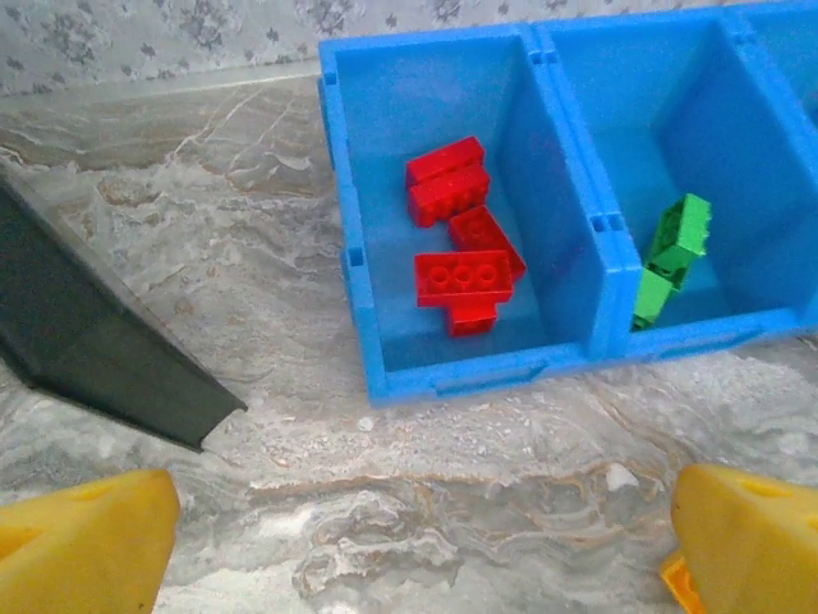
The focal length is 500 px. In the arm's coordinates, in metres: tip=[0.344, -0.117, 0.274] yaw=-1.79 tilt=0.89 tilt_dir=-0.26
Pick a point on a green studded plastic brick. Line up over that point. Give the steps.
Green studded plastic brick: pixel (657, 288)
Going straight down, the gripper lands at: (404, 531)
Error right in the image ≈ 0.181 m
Error up in the image ≈ 0.160 m
Image right, in the arm's axes = (cos(yaw), sin(yaw)) = (cos(-1.79), sin(-1.79)) = (-0.217, -0.976)
Image up, in the arm's axes = (-sin(yaw), cos(yaw)) = (0.976, -0.217)
Move = error right · image right + error up · image up = 0.181 · (-0.217, -0.976) + 0.160 · (0.976, -0.217) = (0.117, -0.211) m
Goal = tip + move = (0.344, -0.117) + (0.117, -0.211) = (0.461, -0.328) m
Length of the move = √(0.117² + (-0.211)²) = 0.241 m
Lined up before the move (within 0.02 m)? 0.241 ≥ 0.02, so no
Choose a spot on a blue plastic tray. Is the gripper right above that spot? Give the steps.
Blue plastic tray: pixel (603, 118)
Going straight down, the gripper lands at: (404, 531)
Error right in the image ≈ 0.173 m
Error up in the image ≈ 0.334 m
Image right, in the arm's axes = (cos(yaw), sin(yaw)) = (cos(-1.79), sin(-1.79)) = (-0.217, -0.976)
Image up, in the arm's axes = (-sin(yaw), cos(yaw)) = (0.976, -0.217)
Move = error right · image right + error up · image up = 0.173 · (-0.217, -0.976) + 0.334 · (0.976, -0.217) = (0.288, -0.241) m
Goal = tip + move = (0.344, -0.117) + (0.288, -0.241) = (0.632, -0.358) m
Length of the move = √(0.288² + (-0.241)²) = 0.376 m
Lined up (within 0.02 m)? 0.376 ≥ 0.02, so no
